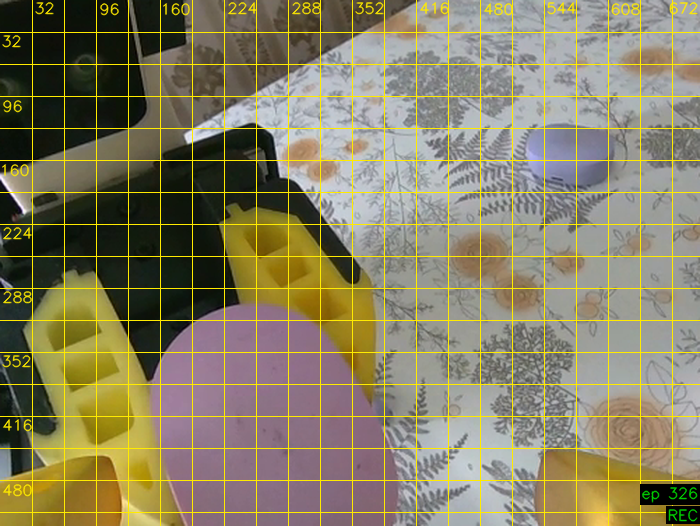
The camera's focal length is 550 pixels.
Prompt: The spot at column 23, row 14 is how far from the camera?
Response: Approximately 97 millimeters.

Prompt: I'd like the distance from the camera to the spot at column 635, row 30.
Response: Approximately 498 millimeters.

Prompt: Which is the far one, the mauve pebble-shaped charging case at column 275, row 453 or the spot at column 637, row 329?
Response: The spot at column 637, row 329.

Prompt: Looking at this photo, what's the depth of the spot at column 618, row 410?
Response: Approximately 295 millimeters.

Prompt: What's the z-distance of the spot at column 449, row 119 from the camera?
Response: Approximately 490 millimeters.

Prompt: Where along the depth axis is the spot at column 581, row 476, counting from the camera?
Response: Approximately 80 millimeters.

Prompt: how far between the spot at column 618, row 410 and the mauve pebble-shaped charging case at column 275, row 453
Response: Approximately 254 millimeters.

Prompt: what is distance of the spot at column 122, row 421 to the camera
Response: Approximately 113 millimeters.

